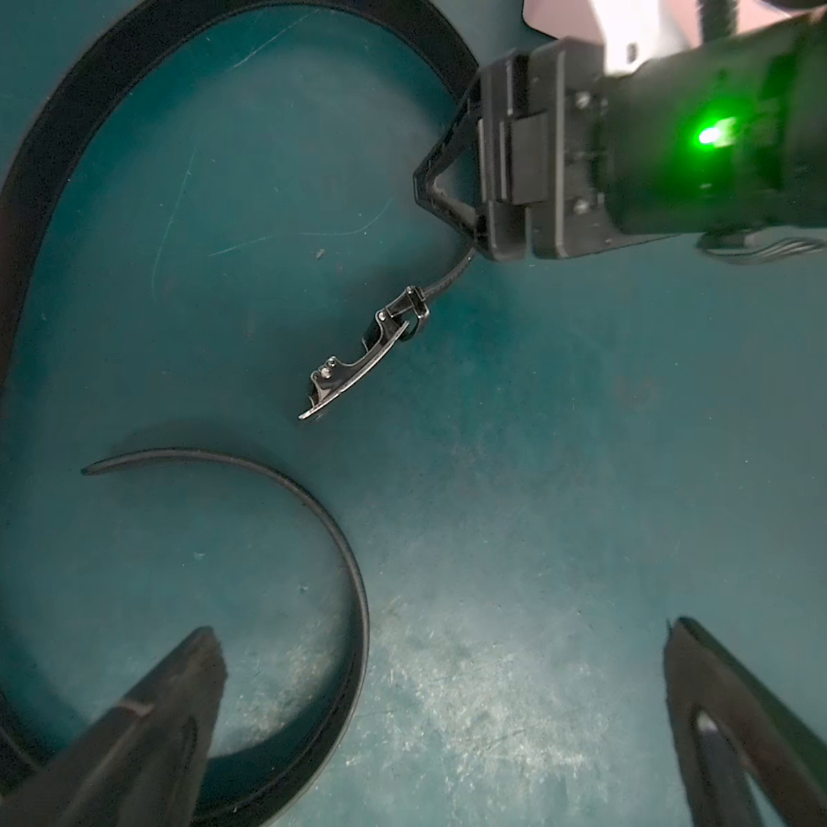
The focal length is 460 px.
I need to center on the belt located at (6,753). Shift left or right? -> left
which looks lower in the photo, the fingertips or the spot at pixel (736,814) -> the spot at pixel (736,814)
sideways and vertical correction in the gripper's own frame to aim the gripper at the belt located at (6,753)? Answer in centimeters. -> left by 15.8 centimeters and down by 10.0 centimeters
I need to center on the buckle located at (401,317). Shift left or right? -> left
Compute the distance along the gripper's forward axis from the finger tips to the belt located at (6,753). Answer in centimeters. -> roughly 3.7 centimeters
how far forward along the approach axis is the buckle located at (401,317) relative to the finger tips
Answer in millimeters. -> roughly 188 millimeters
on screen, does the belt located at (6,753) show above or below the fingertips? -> below
